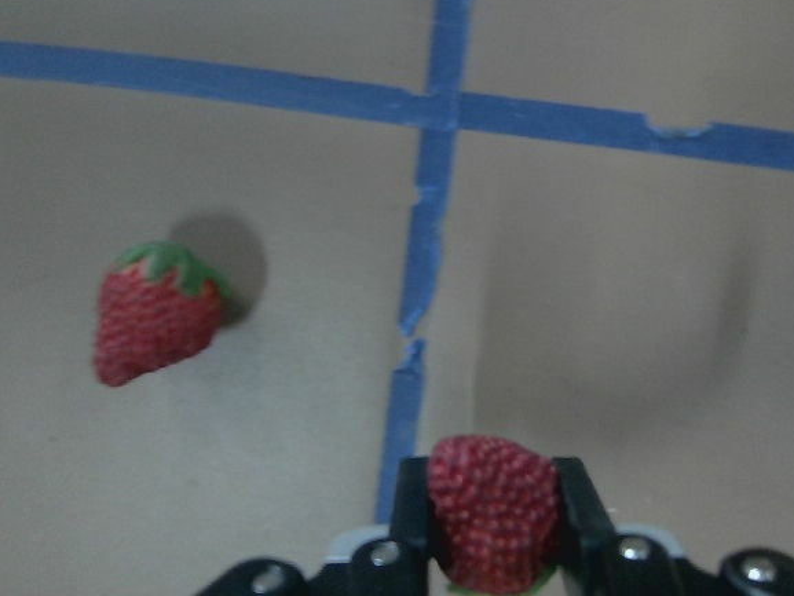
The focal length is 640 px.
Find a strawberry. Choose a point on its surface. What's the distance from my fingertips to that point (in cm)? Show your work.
Where the fingertips would meet: pixel (490, 497), depth: about 16.0 cm
Strawberry: pixel (160, 303), depth: about 15.7 cm
Ahead = object depth - fingertip depth = 15.7 - 16.0 = -0.3 cm
Right of the fingertips: about -8.2 cm
Down from the fingertips: about -4.9 cm
Distance = sqrt(ahead^2 + right^2 + down^2) = sqrt((-0.3)^2 + (-8.2)^2 + (-4.9)^2) = 9.6 cm
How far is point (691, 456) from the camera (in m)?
0.176
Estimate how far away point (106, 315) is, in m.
0.159
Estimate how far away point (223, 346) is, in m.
0.185
